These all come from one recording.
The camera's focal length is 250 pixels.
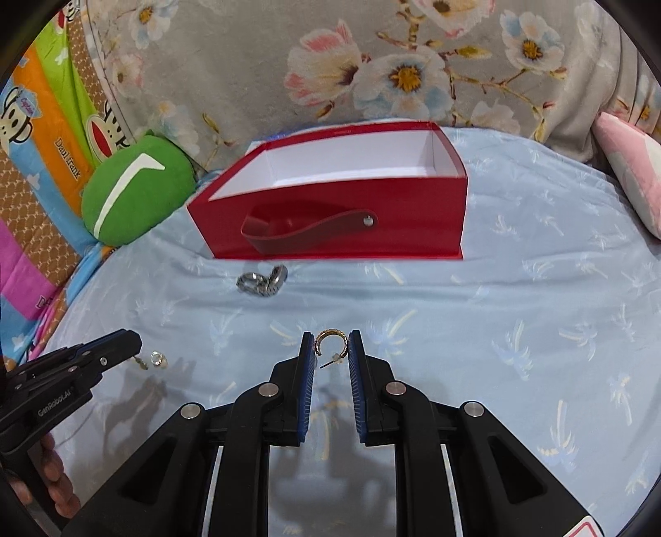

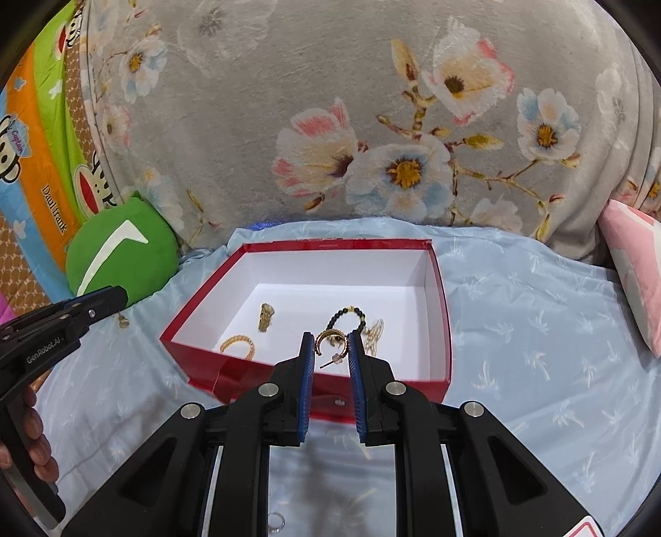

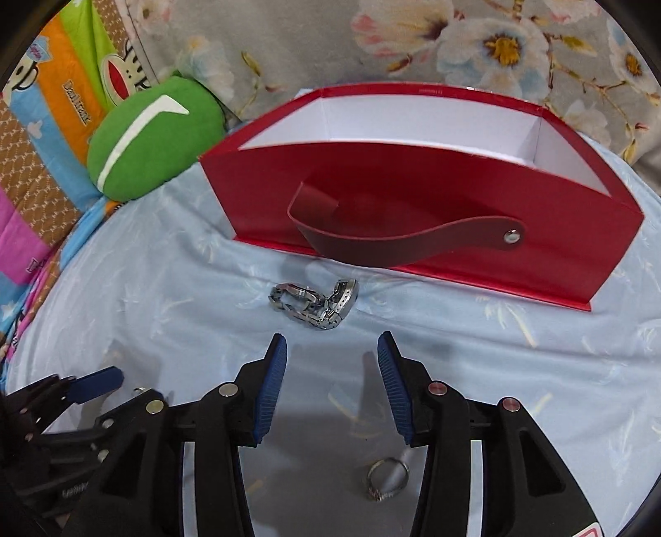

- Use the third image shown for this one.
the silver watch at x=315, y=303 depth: 157 millimetres
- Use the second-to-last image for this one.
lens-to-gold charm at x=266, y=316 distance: 397 millimetres
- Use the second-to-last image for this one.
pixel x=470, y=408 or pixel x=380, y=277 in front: pixel x=470, y=408
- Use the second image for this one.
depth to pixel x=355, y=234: 495 millimetres
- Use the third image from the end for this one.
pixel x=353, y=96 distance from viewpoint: 452 millimetres
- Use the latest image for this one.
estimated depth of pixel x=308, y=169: 145 millimetres
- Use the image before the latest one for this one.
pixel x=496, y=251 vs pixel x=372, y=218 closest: pixel x=496, y=251
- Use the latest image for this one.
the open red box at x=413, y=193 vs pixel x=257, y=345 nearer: the open red box at x=413, y=193
